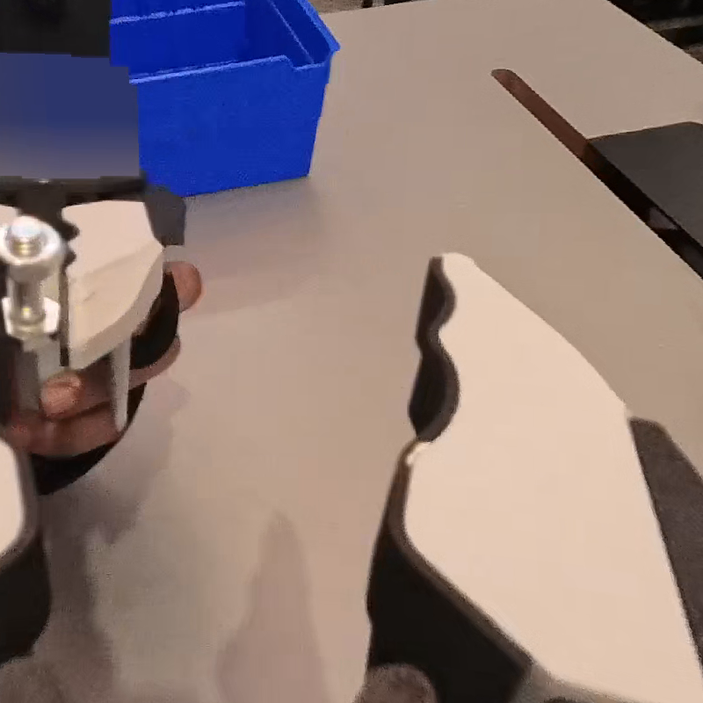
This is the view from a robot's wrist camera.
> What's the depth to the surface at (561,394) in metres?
0.099
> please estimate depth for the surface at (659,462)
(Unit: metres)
0.091
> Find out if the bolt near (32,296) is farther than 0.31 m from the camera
no
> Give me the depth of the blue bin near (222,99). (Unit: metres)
0.430
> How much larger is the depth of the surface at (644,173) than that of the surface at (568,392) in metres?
0.450
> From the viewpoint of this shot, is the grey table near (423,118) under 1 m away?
yes
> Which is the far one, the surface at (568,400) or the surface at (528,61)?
surface at (528,61)
